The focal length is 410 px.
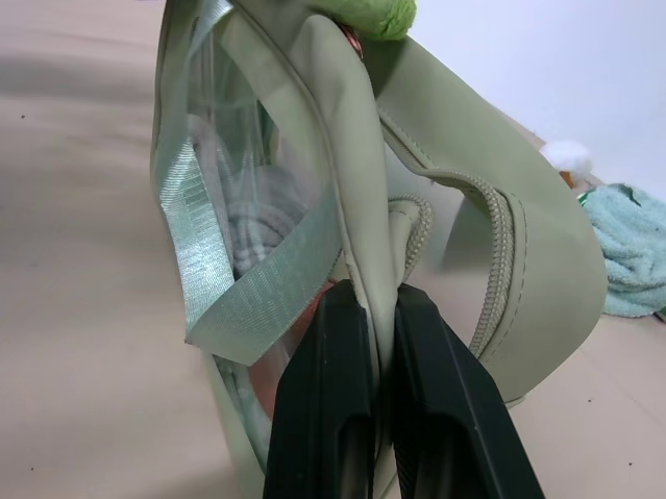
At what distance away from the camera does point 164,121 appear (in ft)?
0.641

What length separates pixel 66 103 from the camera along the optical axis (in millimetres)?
324

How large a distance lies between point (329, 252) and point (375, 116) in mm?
35

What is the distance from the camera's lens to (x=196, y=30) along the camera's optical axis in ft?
0.560

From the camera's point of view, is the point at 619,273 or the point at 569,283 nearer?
the point at 569,283

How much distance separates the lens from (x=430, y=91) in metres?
0.128

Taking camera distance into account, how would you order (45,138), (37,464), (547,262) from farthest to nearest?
(45,138)
(37,464)
(547,262)

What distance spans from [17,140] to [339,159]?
0.955 ft

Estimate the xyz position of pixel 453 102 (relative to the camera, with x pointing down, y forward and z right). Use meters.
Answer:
(-0.045, 0.125, 0.037)

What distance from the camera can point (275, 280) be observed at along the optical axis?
114 millimetres

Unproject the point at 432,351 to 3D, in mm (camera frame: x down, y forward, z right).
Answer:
(17, 67, 16)

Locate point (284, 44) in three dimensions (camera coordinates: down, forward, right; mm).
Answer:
(-66, 130, -16)

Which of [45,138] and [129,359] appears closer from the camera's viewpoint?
[129,359]

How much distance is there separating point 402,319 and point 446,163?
0.061m

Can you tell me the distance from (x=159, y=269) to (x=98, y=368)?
0.069m

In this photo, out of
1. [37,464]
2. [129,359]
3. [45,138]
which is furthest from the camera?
[45,138]

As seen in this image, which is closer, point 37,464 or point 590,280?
point 590,280

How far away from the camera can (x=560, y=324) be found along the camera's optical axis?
0.101 m

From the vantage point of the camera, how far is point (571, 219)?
10.5cm

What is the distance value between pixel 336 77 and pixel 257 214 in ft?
0.398

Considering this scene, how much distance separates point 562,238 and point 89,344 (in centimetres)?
20.6

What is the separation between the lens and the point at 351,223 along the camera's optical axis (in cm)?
8.6

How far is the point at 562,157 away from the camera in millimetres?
524
